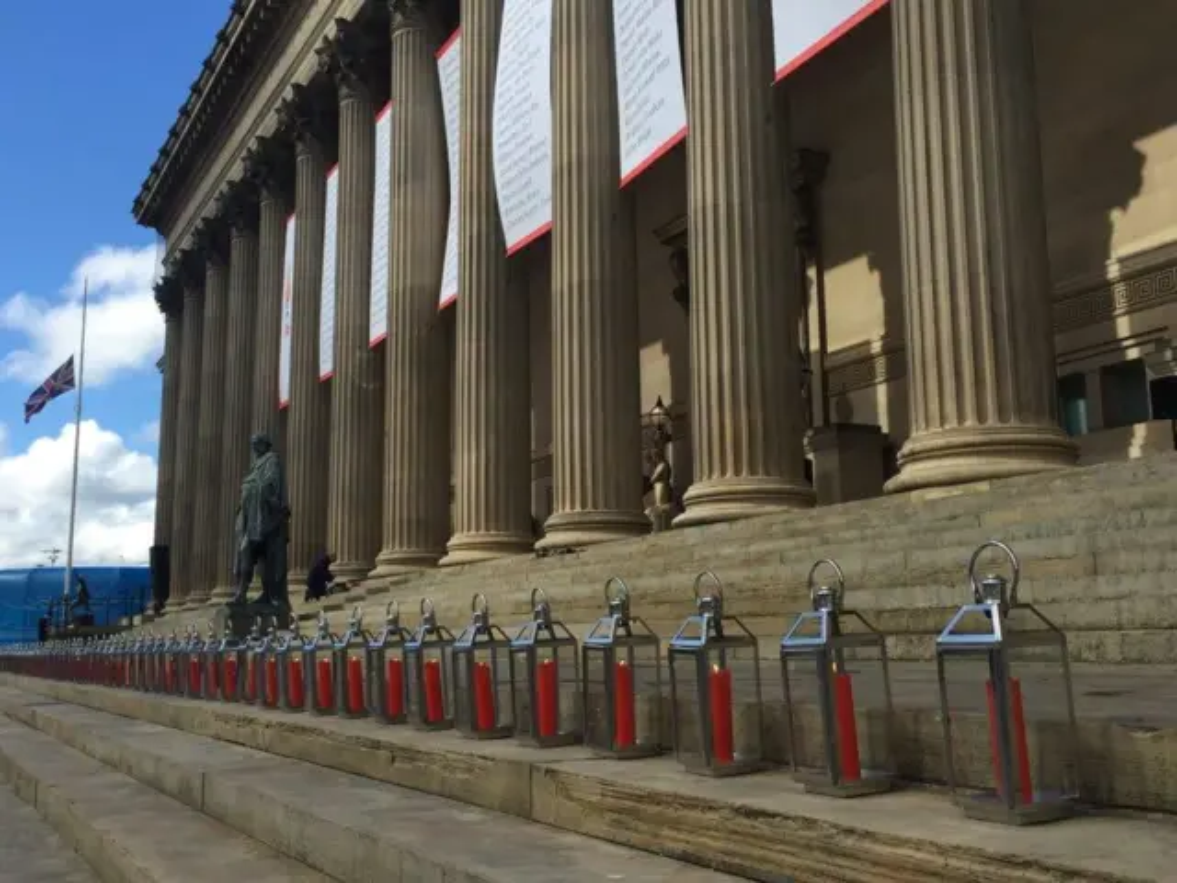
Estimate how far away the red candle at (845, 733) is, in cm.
394.3
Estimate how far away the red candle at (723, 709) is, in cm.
455.9
